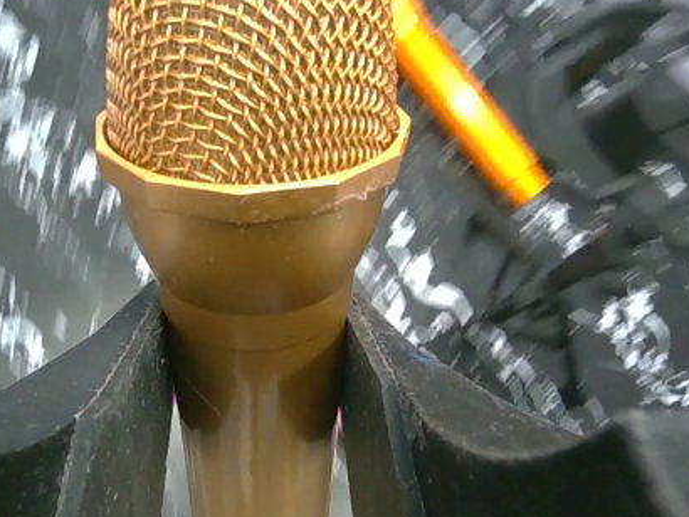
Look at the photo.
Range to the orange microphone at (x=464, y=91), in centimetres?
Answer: 55.6 centimeters
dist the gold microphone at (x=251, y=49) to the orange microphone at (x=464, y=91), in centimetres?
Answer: 49.5 centimeters
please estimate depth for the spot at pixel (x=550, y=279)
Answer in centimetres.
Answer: 41.9 centimeters
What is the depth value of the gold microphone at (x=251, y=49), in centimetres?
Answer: 8.7 centimeters
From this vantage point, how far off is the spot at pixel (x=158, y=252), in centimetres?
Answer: 10.3 centimeters
